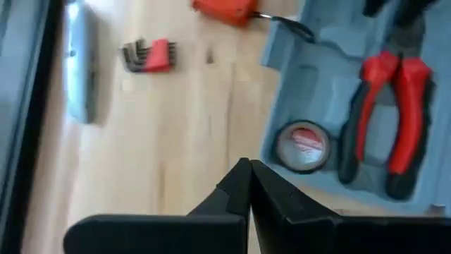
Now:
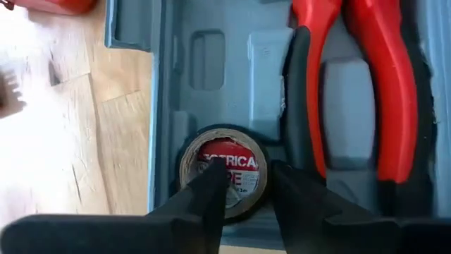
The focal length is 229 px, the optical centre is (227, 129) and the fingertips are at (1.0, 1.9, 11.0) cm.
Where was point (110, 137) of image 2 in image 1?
[238, 104]
